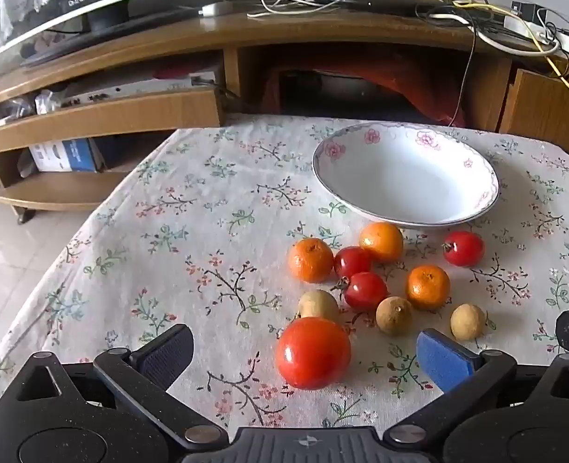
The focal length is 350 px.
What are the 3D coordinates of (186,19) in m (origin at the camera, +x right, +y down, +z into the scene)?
(-0.193, -0.410, 0.565)

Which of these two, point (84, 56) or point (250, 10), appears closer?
point (84, 56)

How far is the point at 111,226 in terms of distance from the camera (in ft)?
1.003

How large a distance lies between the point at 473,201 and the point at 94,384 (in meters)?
0.321

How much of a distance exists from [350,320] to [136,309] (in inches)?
6.17

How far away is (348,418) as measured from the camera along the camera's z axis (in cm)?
18.0

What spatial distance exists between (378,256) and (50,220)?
2.999 ft

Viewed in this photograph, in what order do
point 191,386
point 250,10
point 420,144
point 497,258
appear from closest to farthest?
point 191,386
point 497,258
point 420,144
point 250,10

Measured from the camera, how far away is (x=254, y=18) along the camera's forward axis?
0.461 m

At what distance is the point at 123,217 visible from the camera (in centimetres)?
31.6

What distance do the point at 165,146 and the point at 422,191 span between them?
318mm

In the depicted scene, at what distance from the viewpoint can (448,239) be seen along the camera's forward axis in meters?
0.252

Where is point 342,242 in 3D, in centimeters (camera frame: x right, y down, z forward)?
(4.8, 0.9, 28.8)

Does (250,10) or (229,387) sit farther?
(250,10)

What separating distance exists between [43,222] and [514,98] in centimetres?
110.0

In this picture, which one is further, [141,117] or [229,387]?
[141,117]

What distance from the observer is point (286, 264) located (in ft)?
0.894

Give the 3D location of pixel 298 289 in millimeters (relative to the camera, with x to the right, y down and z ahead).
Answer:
(10, 42, 254)

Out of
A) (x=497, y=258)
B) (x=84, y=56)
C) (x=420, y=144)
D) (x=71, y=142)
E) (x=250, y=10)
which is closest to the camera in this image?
(x=497, y=258)

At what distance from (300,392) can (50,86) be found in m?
0.643

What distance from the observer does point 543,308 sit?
0.214m

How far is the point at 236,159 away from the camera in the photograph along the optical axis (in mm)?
394

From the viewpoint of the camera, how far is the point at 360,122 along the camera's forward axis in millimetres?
458
